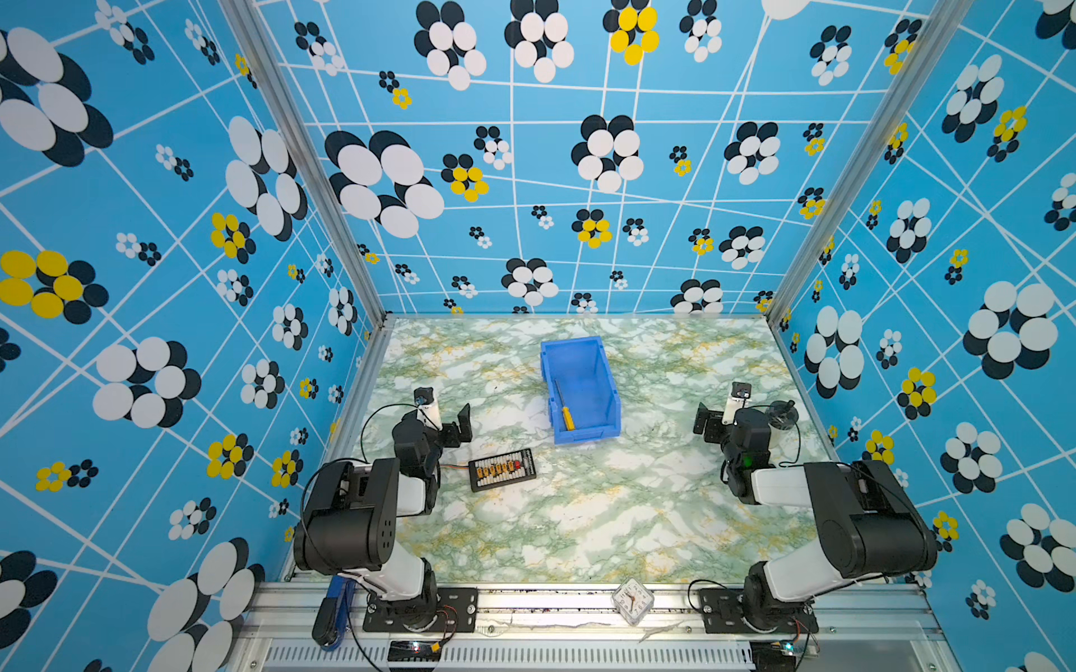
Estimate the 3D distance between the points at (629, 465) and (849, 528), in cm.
50.3
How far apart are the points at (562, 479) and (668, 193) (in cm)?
71.0
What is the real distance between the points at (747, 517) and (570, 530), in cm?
37.0
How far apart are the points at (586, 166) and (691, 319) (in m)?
0.559
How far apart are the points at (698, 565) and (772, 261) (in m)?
0.792
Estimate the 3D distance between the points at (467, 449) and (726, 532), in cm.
58.0
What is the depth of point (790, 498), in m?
0.600
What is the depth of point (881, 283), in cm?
85.4
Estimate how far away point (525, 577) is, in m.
0.792
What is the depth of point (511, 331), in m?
1.196
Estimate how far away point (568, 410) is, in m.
1.009
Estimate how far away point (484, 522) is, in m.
0.855
